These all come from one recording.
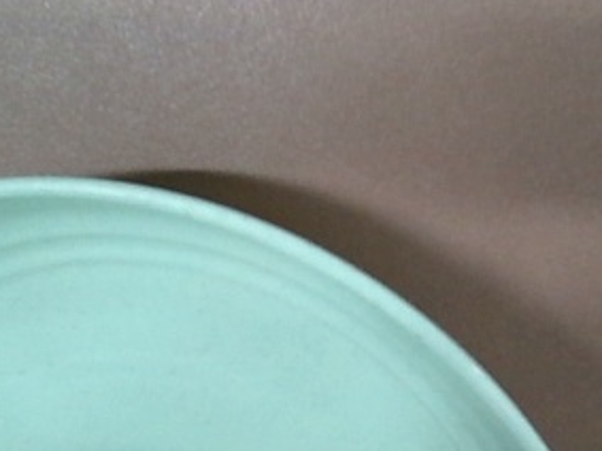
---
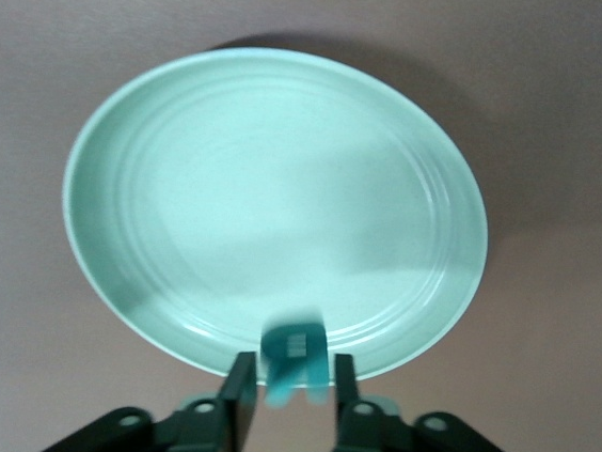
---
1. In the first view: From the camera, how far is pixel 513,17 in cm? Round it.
14 cm
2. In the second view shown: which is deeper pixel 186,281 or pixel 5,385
Pixel 5,385
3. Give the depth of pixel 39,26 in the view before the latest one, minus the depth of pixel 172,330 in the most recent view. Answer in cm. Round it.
-9 cm
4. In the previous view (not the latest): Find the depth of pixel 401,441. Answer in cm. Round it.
16 cm
